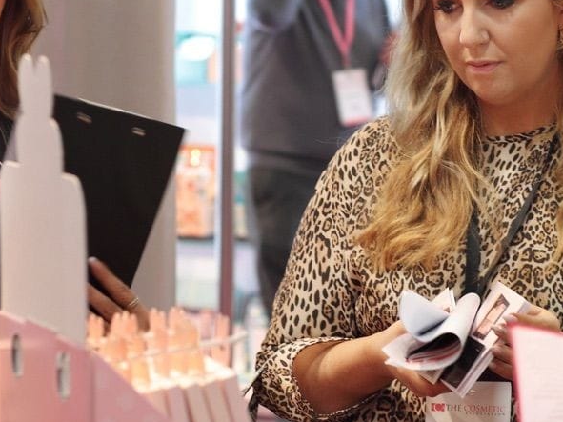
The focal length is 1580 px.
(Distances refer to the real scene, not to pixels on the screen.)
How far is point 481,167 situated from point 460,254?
0.61 feet

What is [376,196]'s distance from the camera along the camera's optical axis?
2.65 m

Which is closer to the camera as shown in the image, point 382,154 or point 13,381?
point 13,381

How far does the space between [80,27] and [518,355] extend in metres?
1.88

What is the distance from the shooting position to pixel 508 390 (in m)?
2.45

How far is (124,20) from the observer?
3.48m

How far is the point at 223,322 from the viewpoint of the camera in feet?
6.08

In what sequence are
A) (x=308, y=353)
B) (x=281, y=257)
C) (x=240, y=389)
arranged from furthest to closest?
(x=281, y=257)
(x=308, y=353)
(x=240, y=389)

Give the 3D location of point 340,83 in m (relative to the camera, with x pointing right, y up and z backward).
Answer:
(0.23, 0.50, -6.20)

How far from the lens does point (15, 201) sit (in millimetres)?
1765

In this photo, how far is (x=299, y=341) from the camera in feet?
8.61

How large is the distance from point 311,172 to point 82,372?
15.3ft

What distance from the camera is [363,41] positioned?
6.25m

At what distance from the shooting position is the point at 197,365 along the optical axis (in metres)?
1.74

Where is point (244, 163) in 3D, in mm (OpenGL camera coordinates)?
(-149, 192, -6398)

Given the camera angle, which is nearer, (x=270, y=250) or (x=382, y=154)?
(x=382, y=154)

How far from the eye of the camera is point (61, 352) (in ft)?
5.36

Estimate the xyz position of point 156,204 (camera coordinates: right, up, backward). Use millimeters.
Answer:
(-163, 9, -2086)

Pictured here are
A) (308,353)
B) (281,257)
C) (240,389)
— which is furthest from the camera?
(281,257)

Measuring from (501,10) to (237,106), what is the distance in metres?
3.83

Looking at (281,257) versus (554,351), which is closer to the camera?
(554,351)

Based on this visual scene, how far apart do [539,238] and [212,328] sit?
2.75 ft

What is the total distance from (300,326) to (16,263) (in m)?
0.93
